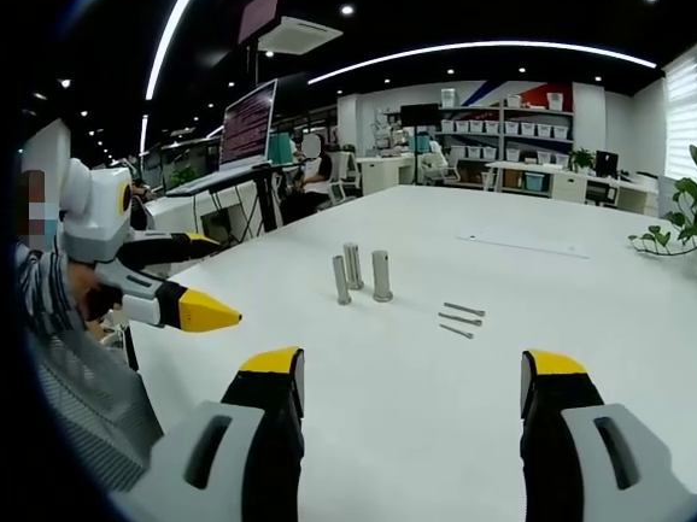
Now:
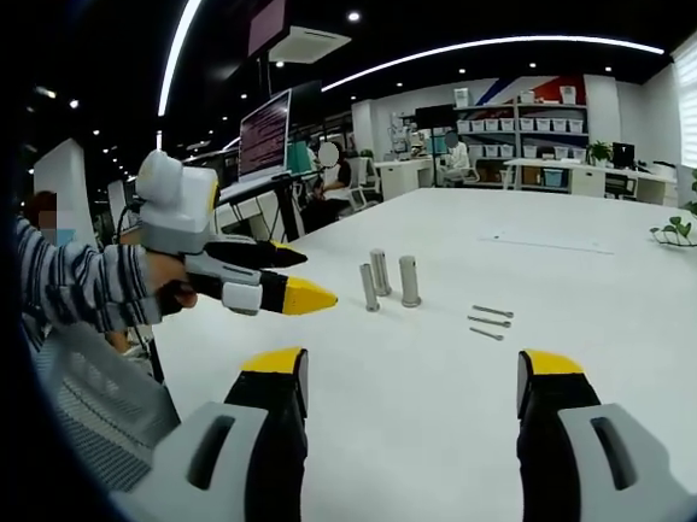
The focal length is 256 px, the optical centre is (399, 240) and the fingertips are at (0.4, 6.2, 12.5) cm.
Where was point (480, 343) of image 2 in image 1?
[451, 340]
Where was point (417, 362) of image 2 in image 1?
[387, 356]
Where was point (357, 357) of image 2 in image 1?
[327, 350]
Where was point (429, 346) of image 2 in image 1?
[400, 341]
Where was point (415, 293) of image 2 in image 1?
[387, 288]
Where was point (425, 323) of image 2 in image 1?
[397, 318]
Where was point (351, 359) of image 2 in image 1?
[321, 352]
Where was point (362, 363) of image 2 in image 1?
[332, 356]
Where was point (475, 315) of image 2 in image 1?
[446, 312]
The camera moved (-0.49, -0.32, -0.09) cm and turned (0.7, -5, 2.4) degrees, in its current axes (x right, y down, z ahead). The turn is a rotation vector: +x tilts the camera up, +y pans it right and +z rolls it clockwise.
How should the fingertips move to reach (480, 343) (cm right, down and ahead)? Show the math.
Same point in image 1: (451, 340)
Lens distortion: small
With the camera's turn undone = (451, 340) rotated by (-0.7, 5, -2.4) degrees = (479, 343)
Disparity in x = 479 - 480 = -1 px, too small to triangulate
Depth by eye: about 24.2 cm
Right of the camera: about 8.4 cm
Down from the camera: about 10.7 cm
Offset = (right, down, depth) - fingertips = (8.4, 10.7, 24.2) - (0.4, 6.2, 12.5) = (8.0, 4.5, 11.7) cm
Is that point where the fingertips would close? no
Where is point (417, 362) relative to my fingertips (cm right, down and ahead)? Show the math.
Same point in image 1: (387, 356)
Lens distortion: small
With the camera's turn undone = (387, 356) rotated by (-0.7, 5, -2.4) degrees = (414, 360)
Disparity in x = 414 - 417 = -3 px, too small to triangulate
Depth by eye: about 22.9 cm
Right of the camera: about 1.8 cm
Down from the camera: about 11.9 cm
Offset = (right, down, depth) - fingertips = (1.8, 11.9, 22.9) - (0.4, 6.2, 12.5) = (1.4, 5.7, 10.4) cm
Is that point where the fingertips would close? no
